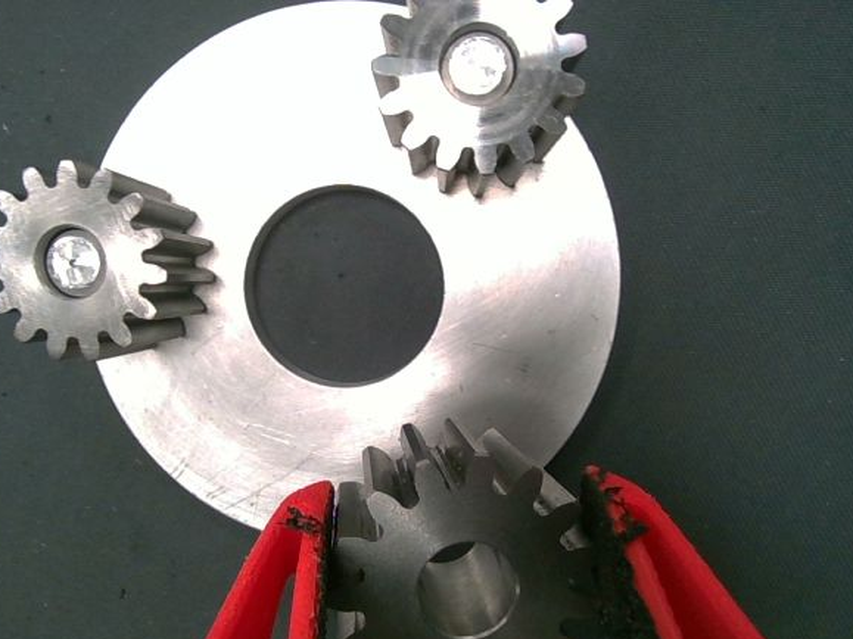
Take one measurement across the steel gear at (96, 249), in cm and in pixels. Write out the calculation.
True span ≈ 4.0 cm
Endpoints: (65, 355), (119, 173)
Span in pixels = √((119 − 65)² + (355 − 173)²) = 190 px
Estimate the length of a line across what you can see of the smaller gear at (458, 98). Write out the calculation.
True span ≈ 3.9 cm
Endpoints: (382, 98), (578, 98)
Span in pixels = 578 − 382 = 196 px
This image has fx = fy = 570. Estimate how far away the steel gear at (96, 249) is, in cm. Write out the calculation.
Depth = focal length × true span ÷ span in pixels = 570 × 4.0 ÷ 190 = 12.0 cm
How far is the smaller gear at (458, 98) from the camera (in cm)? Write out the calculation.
Depth = focal length × true span ÷ span in pixels = 570 × 3.9 ÷ 196 = 11.3 cm
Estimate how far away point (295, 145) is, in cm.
13.8
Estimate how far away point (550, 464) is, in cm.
14.9
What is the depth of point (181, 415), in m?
0.145
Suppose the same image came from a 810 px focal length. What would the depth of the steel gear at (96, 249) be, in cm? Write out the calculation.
Depth = focal length × true span ÷ span in pixels = 810 × 4.0 ÷ 190 = 17.1 cm
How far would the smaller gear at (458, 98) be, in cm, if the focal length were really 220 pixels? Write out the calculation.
Depth = focal length × true span ÷ span in pixels = 220 × 3.9 ÷ 196 = 4.4 cm
